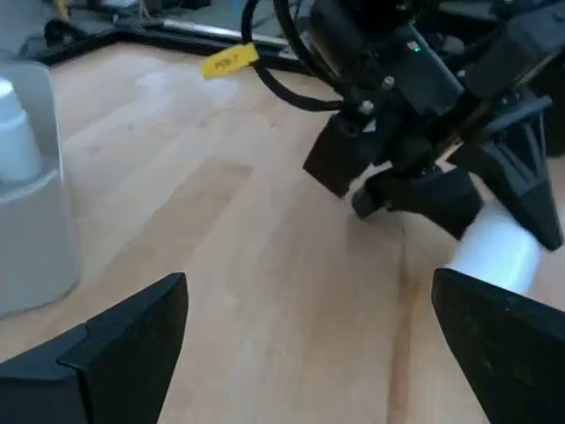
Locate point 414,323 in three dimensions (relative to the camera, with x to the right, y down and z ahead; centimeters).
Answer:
(8.2, 6.9, 23.8)

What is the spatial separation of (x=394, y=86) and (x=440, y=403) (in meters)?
0.173

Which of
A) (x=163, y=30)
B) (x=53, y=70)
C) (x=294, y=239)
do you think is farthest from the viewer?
(x=163, y=30)

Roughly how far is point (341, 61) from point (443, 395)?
196 millimetres

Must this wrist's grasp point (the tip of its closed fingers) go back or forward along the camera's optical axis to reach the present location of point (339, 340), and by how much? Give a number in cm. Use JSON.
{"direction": "forward", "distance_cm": 11.4}

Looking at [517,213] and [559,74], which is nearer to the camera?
[517,213]

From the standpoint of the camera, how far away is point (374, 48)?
0.712 feet

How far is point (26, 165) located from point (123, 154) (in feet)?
0.271

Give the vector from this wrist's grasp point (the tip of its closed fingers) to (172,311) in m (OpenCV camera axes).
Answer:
(-0.034, 0.004, -0.017)

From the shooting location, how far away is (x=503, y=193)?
20.4 centimetres

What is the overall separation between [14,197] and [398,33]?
0.214m

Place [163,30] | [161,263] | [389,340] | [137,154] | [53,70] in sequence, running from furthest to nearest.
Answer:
[163,30] > [53,70] > [137,154] > [161,263] > [389,340]

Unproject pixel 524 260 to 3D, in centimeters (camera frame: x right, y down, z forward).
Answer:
(12.5, 2.5, 19.8)

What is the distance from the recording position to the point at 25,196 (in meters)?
0.176

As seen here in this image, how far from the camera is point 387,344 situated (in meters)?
0.224

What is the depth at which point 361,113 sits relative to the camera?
8.16 inches

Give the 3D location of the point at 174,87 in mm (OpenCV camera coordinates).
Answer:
(-144, -166, 507)

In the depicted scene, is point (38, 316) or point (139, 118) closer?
point (38, 316)

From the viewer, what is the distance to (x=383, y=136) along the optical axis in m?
0.218

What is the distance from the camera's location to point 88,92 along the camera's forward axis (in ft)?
1.551

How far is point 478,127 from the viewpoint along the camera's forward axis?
199 millimetres

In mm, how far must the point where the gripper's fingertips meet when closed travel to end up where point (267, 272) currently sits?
154

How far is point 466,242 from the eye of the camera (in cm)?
21.0

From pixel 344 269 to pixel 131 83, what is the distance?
0.406 m

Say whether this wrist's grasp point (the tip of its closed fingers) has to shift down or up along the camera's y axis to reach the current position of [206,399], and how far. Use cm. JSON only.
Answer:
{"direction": "down", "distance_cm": 7.4}

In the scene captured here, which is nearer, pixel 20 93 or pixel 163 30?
pixel 20 93

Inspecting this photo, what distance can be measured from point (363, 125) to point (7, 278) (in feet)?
0.677
